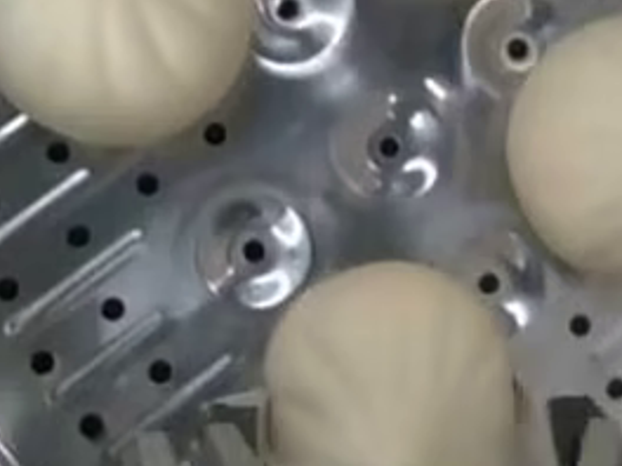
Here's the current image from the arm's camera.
the point at (434, 415) depth (from camera): 214 mm
true distance the point at (434, 415) to the point at (455, 227): 56 mm
range the point at (564, 45) to the point at (133, 12): 115 mm
depth of the point at (286, 123): 231 mm
the point at (557, 375) distance from lens: 231 mm
the point at (133, 12) depth: 193 mm
dist the point at (380, 354) to the point at (286, 123): 73 mm
